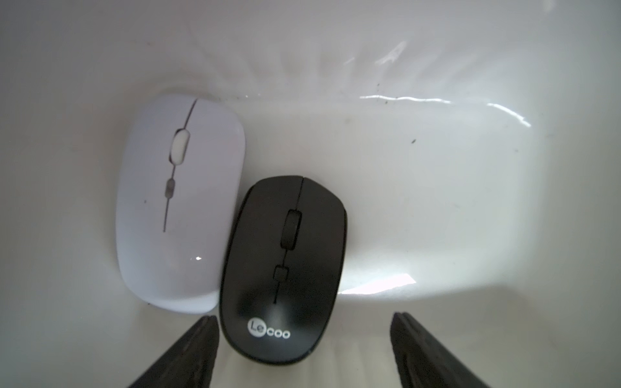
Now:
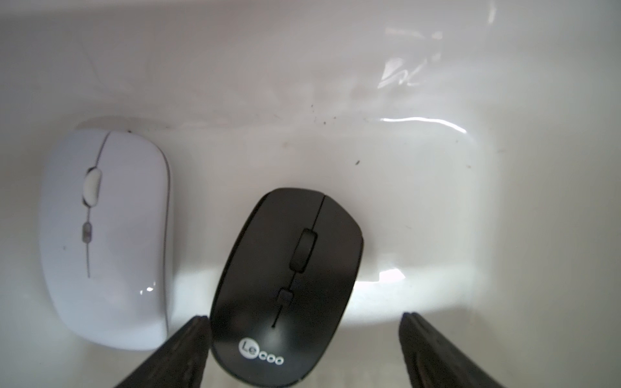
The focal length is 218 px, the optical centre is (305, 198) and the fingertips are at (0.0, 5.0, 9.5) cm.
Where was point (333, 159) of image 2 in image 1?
[391, 138]
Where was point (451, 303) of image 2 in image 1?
[490, 281]
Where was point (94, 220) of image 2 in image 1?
[177, 178]
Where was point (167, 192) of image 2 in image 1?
[243, 161]
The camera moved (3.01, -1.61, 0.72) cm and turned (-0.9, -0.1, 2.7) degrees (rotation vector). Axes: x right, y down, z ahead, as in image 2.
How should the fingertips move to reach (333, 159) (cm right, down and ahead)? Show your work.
Match in image 1: (391, 138)
Lens distortion: small
Without the rotation = (391, 138) rotated by (0.9, 0.1, -2.7) degrees = (389, 130)
Parallax in x = 389 - 333 = 56 px
Pixels from centre = 389 - 305 = 84 px
Depth = (focal length · move right - pixels from centre · move ahead) / parallax = (218 · 3.01 - 84 · 0.72) / 56 = (656.18 - 60.48) / 56 = 595.7 / 56 = 10.6 cm
Right of the camera ≈ 1.4 cm
Down from the camera ≈ -1.7 cm
From the fingertips = (right, down, depth) - fingertips = (1.4, -1.7, 10.6) - (0.0, 5.0, 9.5) = (1.4, -6.7, 1.1) cm
Would closing now pinch that exact spot? no
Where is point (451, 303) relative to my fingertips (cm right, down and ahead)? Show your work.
Match in image 1: (490, 281)
Lens distortion: small
Without the rotation = (490, 281) rotated by (0.9, 0.1, -2.7) degrees = (493, 268)
Parallax in x = 493 - 451 = 42 px
Pixels from centre = 493 - 305 = 188 px
Depth = (focal length · move right - pixels from centre · move ahead) / parallax = (218 · 3.01 - 188 · 0.72) / 42 = (656.18 - 135.36) / 42 = 520.82 / 42 = 12.4 cm
Right of the camera ≈ 8.3 cm
Down from the camera ≈ 5.6 cm
From the fingertips = (right, down, depth) - fingertips = (8.3, 5.6, 12.4) - (0.0, 5.0, 9.5) = (8.3, 0.6, 2.9) cm
Would closing now pinch that exact spot? no
